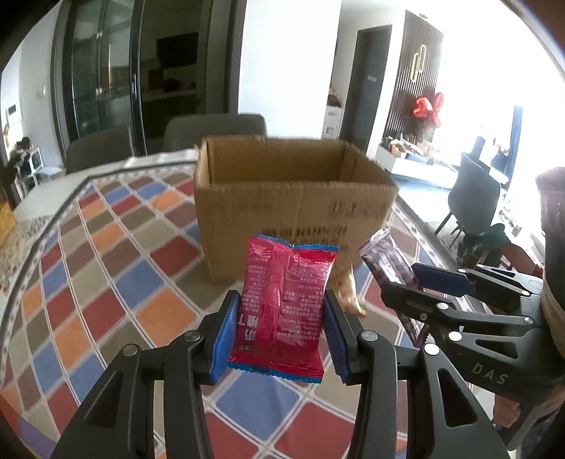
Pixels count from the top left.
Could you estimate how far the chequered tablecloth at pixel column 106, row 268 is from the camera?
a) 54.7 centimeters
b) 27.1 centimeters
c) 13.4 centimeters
b) 27.1 centimeters
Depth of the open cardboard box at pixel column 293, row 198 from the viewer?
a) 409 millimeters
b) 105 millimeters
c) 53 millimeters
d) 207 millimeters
d) 207 millimeters
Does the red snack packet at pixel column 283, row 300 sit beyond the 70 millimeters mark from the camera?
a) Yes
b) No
a) Yes
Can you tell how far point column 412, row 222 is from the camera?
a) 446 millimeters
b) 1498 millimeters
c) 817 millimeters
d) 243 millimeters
a) 446 millimeters
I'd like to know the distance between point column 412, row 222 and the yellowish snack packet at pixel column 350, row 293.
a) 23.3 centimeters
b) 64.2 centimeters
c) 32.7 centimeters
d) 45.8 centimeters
c) 32.7 centimeters
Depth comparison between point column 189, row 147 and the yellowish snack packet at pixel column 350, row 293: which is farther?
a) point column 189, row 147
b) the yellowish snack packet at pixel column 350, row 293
a) point column 189, row 147
